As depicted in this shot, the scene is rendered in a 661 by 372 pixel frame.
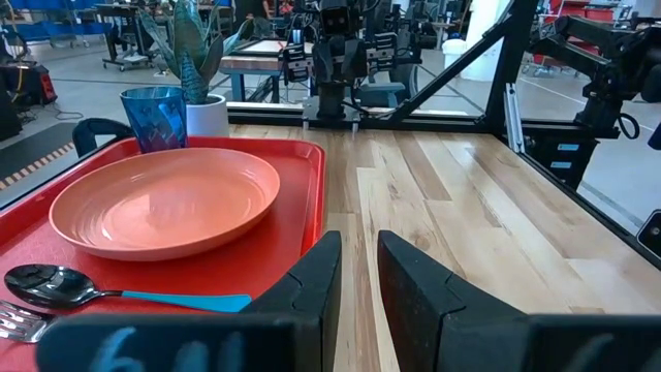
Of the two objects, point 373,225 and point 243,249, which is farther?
point 373,225

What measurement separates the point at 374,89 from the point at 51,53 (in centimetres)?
583.0

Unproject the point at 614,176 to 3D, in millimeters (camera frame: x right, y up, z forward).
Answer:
(2274, 104, 2675)

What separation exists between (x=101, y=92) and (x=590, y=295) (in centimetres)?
492.6

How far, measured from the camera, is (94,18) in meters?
4.977

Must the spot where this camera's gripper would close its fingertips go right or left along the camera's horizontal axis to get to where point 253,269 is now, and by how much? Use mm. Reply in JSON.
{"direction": "left", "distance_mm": 90}

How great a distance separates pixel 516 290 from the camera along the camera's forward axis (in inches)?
12.77

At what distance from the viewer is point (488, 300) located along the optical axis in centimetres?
6.3

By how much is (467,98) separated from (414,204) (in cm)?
458.9

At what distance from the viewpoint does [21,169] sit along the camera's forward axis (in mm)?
2351

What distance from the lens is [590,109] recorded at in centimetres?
76.9

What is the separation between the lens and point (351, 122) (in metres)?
0.734

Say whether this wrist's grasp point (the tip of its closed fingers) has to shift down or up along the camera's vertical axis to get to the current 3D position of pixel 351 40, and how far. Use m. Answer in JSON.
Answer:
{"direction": "up", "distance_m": 0.248}

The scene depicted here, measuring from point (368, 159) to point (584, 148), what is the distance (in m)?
0.542

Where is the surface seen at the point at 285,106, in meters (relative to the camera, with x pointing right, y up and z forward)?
(-0.117, 0.204, 0.835)

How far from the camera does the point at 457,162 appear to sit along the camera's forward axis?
60.0 centimetres

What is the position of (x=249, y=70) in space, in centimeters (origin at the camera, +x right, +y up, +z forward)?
(-43.3, 61.4, 173.4)

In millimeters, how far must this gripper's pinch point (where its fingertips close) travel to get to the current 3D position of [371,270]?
245

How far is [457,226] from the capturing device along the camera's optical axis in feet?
1.376

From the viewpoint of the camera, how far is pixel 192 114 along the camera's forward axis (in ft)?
1.969

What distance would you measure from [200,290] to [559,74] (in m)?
6.038

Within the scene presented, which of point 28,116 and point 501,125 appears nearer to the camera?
point 501,125

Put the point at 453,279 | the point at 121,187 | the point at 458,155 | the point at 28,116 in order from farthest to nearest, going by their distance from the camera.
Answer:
the point at 28,116
the point at 458,155
the point at 121,187
the point at 453,279

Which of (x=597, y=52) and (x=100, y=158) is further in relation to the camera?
(x=597, y=52)

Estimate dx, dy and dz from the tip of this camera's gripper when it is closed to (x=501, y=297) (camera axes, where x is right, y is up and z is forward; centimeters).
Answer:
(15.1, -8.4, 20.7)

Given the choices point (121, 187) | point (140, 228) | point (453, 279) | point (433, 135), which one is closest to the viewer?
point (453, 279)

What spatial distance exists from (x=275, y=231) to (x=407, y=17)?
5.551 feet
